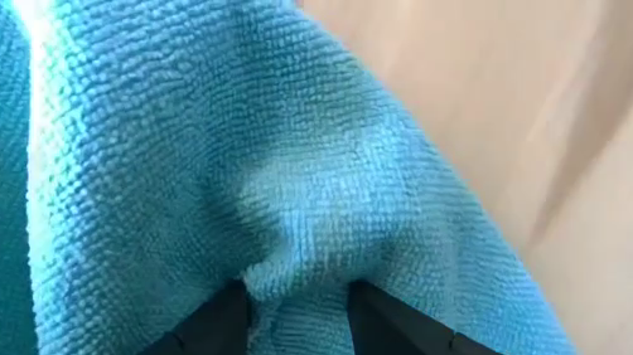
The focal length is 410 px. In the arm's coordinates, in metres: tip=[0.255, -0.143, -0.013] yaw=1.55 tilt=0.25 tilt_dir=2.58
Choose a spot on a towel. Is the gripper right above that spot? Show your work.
Towel: at (130, 151)
Spot straight below the gripper: (304, 301)
Error right in the image ≈ -0.040 m
Error up in the image ≈ 0.039 m
Image right, in the arm's axes = (cos(yaw), sin(yaw)) = (cos(1.55), sin(1.55)) = (0.021, 1.000)
Image up, in the arm's axes = (-sin(yaw), cos(yaw)) = (-1.000, 0.021)
Move = error right · image right + error up · image up = -0.040 · (0.021, 1.000) + 0.039 · (-1.000, 0.021) = (-0.040, -0.039) m
New position = tip + move = (0.255, -0.143) + (-0.040, -0.039) = (0.215, -0.182) m
Distance to move = √((-0.040)² + (-0.039)²) = 0.056 m
Lined up (within 0.02 m)? 0.056 ≥ 0.02, so no
